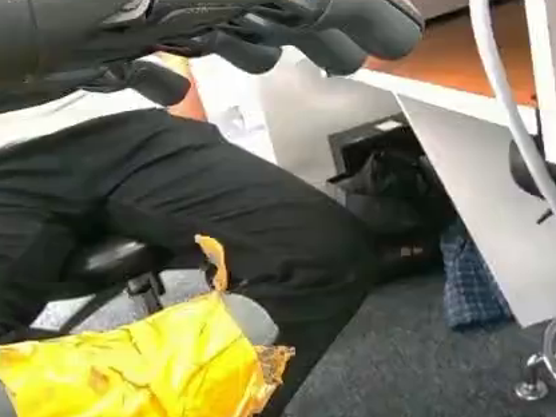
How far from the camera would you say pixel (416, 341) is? 43.0 in.
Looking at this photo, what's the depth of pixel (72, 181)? 29.8 in.
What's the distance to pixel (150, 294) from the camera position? 38.1 in.
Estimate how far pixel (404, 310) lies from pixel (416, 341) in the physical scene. 4.4 in.
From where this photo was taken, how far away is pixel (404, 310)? 47.2 in.
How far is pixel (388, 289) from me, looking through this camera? 50.7 in.
